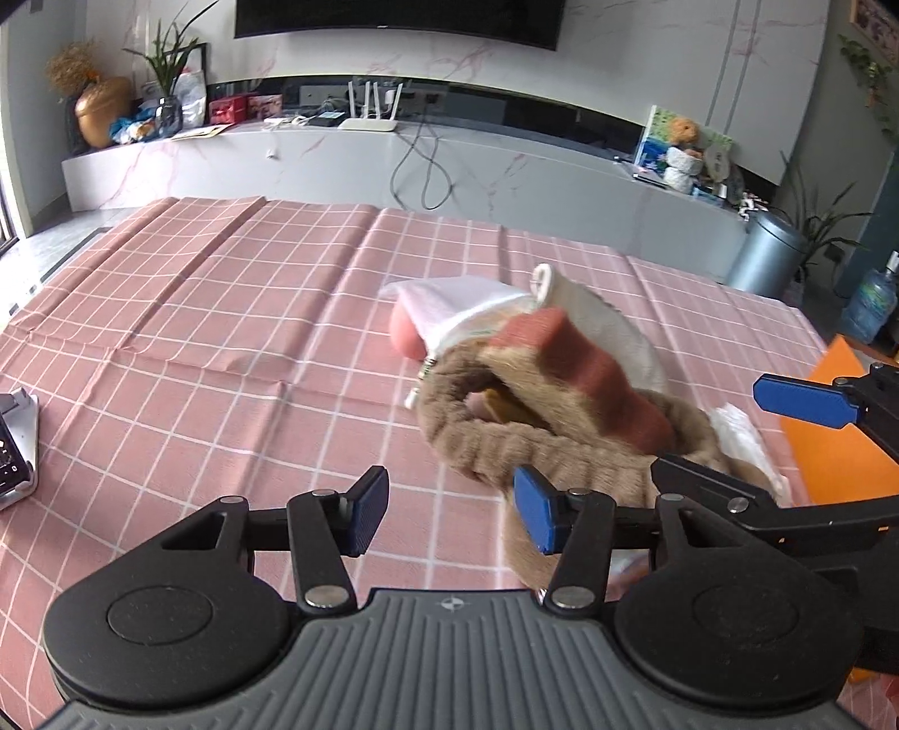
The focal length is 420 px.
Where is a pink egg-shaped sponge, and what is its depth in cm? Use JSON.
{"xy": [407, 341], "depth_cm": 30.9}
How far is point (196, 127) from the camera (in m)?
1.295
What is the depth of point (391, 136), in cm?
123.4
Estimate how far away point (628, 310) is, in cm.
43.3
